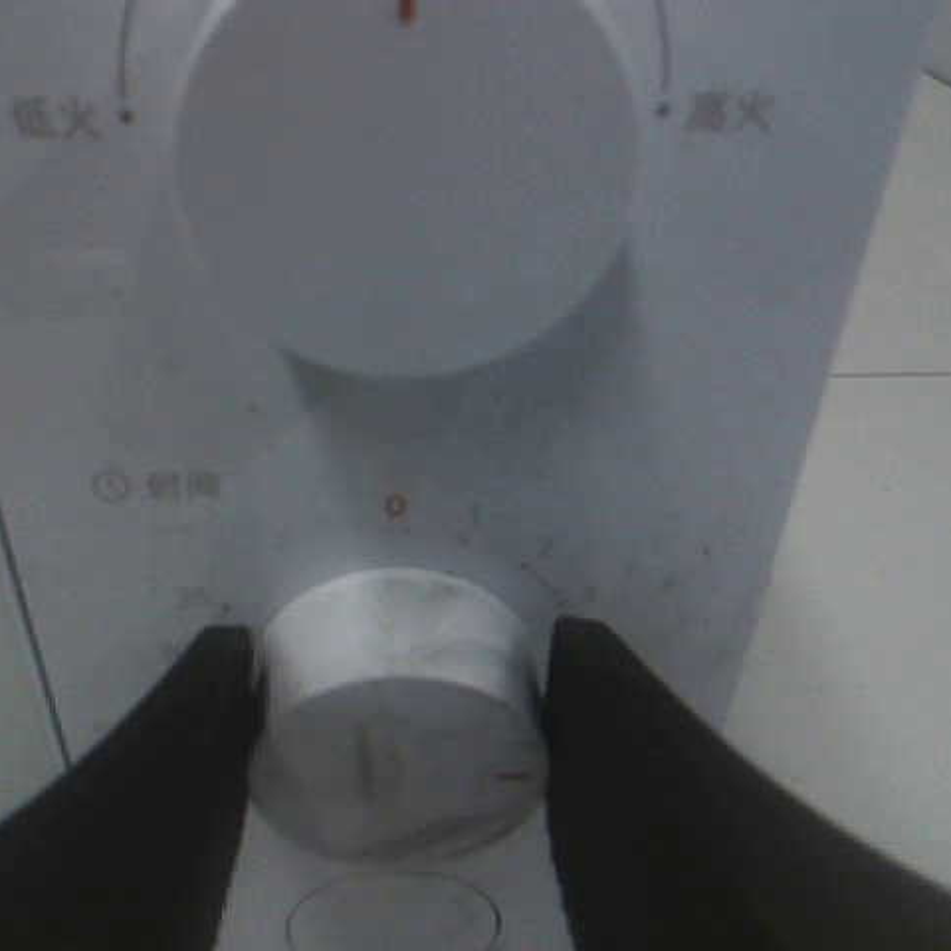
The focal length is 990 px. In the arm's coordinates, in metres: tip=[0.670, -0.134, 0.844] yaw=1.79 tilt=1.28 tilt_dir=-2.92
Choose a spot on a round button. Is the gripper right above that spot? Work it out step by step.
Round button: pixel (395, 922)
Spot straight below the gripper: (395, 693)
Gap right in the image ~ 0.001 m
Gap up in the image ~ 0.002 m
Image right, in the arm's axes = (cos(yaw), sin(yaw)) = (cos(1.79), sin(1.79)) = (-0.217, 0.976)
Image up, in the arm's axes = (-sin(yaw), cos(yaw)) = (-0.976, -0.217)
Move = gap right * image right + gap up * image up = 0.001 * (-0.217, 0.976) + 0.002 * (-0.976, -0.217) = (-0.002, 0.001) m
New position = tip + move = (0.670, -0.134) + (-0.002, 0.001) = (0.668, -0.133) m
Length of the move = sqrt((-0.002)**2 + 0.001**2) = 0.002 m
Lined up (within 0.02 m)? 0.002 < 0.02, so yes
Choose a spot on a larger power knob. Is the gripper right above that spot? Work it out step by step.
Larger power knob: pixel (403, 179)
Spot straight below the gripper: (395, 693)
Gap right in the image ~ -0.001 m
Gap up in the image ~ 0.003 m
Image right, in the arm's axes = (cos(yaw), sin(yaw)) = (cos(1.79), sin(1.79)) = (-0.217, 0.976)
Image up, in the arm's axes = (-sin(yaw), cos(yaw)) = (-0.976, -0.217)
Move = gap right * image right + gap up * image up = -0.001 * (-0.217, 0.976) + 0.003 * (-0.976, -0.217) = (-0.003, -0.002) m
New position = tip + move = (0.670, -0.134) + (-0.003, -0.002) = (0.667, -0.136) m
Length of the move = sqrt((-0.003)**2 + (-0.002)**2) = 0.004 m
Lined up (within 0.02 m)? 0.004 < 0.02, so yes
